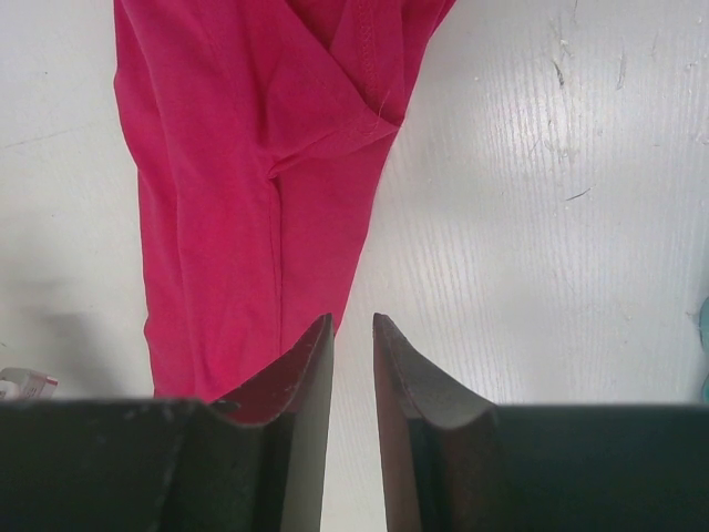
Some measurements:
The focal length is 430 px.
(1) What depth would a depth sensor at the camera report for the surface at (419, 431), in centimetres? Number only.
Solution: 4.1
(2) What depth would a depth sensor at the camera report for the surface at (213, 112), in centimetres? Number only.
Solution: 24.6
(3) What depth would a depth sensor at the camera report for the surface at (363, 268), in centimetres? Number only.
Solution: 30.1
(4) What depth would a depth sensor at the camera report for the surface at (644, 73), in centimetres? Number only.
Solution: 21.7
